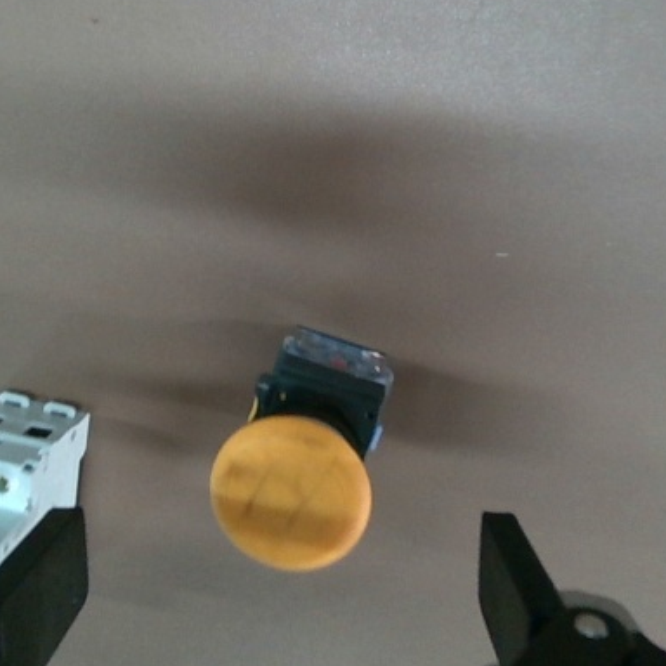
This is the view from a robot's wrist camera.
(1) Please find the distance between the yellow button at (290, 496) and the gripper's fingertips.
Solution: Approx. 1.4 cm.
